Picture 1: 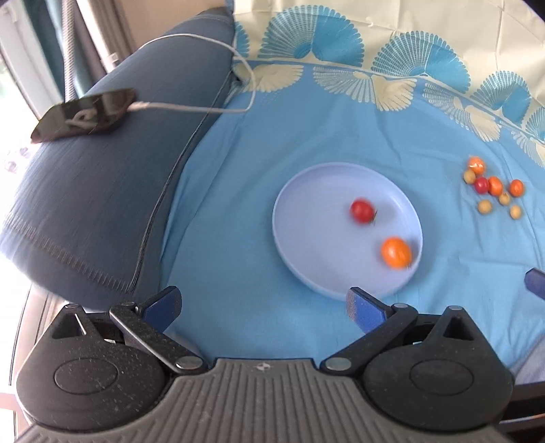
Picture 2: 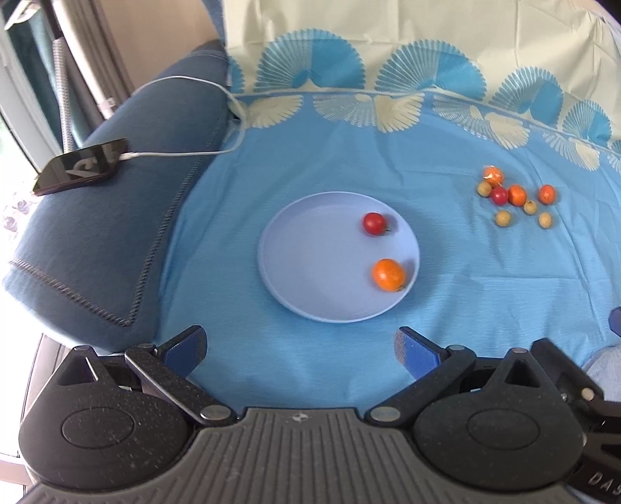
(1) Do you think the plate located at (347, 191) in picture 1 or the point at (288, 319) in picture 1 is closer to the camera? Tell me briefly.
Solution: It looks like the point at (288, 319) in picture 1 is nearer.
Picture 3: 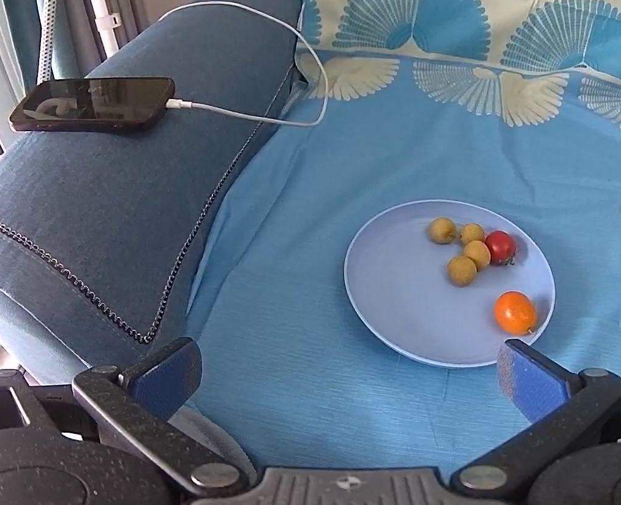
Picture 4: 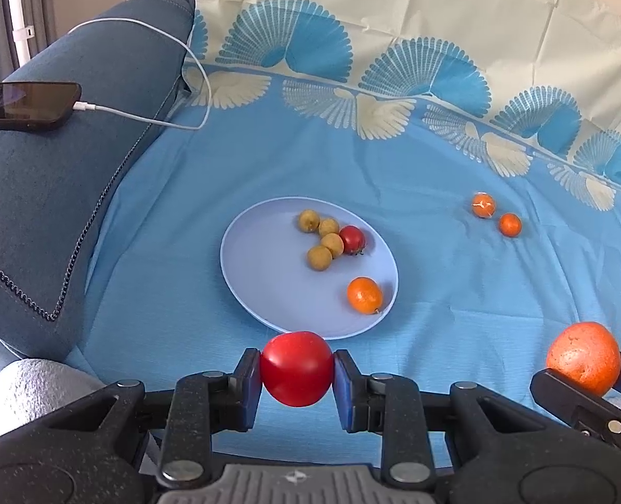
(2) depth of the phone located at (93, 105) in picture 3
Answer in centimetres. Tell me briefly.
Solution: It's roughly 36.1cm from the lens.
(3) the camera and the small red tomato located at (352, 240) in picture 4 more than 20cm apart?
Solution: yes
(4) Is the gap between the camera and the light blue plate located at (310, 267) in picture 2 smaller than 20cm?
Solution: no
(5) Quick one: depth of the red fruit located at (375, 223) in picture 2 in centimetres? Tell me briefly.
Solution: Roughly 36.4cm.
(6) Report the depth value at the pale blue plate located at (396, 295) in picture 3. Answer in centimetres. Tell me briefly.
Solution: The camera is 40.3cm from the pale blue plate located at (396, 295) in picture 3.
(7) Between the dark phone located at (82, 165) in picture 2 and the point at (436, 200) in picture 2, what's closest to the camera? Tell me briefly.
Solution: It looks like the dark phone located at (82, 165) in picture 2 is nearer.
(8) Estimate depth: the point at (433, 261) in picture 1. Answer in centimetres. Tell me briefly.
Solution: Maybe 28.0cm.
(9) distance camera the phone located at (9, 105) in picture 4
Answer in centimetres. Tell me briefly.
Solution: I'd estimate 27.0cm.
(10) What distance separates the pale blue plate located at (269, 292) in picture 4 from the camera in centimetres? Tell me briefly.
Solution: That's 39.6cm.
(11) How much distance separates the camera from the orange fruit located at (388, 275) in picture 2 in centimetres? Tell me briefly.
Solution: 31.5cm.
